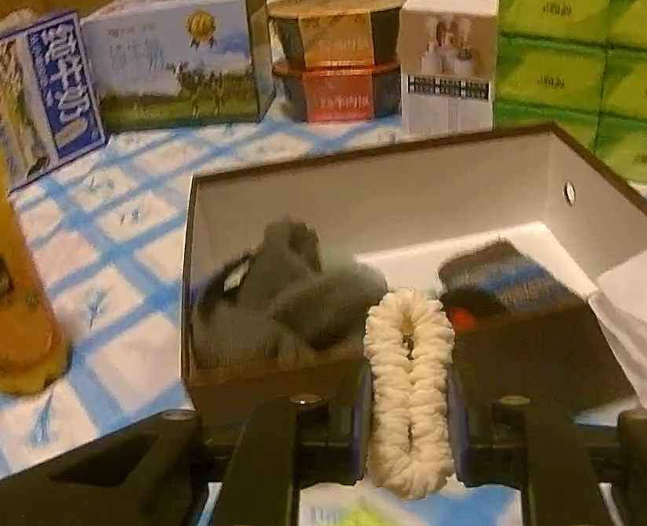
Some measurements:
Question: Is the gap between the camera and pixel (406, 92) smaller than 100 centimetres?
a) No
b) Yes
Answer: b

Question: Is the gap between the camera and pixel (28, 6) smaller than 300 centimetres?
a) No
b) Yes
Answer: b

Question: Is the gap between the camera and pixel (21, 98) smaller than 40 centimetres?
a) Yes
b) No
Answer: b

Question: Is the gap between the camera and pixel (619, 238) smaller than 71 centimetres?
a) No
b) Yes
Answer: b

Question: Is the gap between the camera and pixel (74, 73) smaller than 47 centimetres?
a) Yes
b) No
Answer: b

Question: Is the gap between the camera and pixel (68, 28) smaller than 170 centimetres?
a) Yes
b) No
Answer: a

